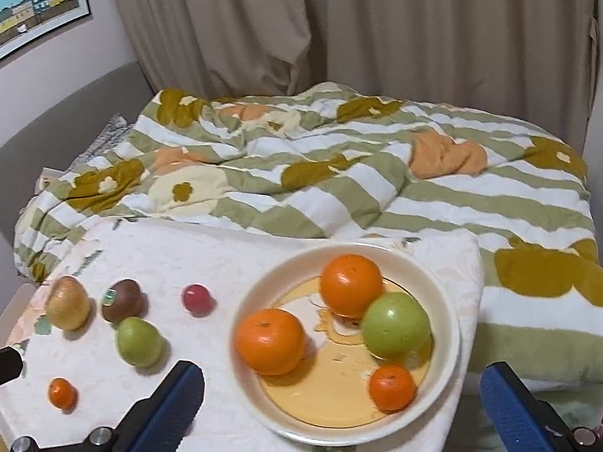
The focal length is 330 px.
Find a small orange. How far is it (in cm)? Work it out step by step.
Position in the image: (392, 388)
Edges: (372, 401), (411, 375)
Size in pixels = √((411 - 372)² + (401 - 375)²) = 47 px
Actual size ≈ 3.5 cm
Depth = focal length · actual size / size in pixels = 330 · 3.5 / 47 = 24.6 cm
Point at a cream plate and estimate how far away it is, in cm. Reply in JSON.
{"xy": [447, 330], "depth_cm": 25.9}
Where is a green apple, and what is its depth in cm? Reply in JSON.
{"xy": [396, 326], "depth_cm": 24.2}
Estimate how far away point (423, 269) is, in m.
0.30
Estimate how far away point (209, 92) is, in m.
1.39
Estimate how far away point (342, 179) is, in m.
0.69
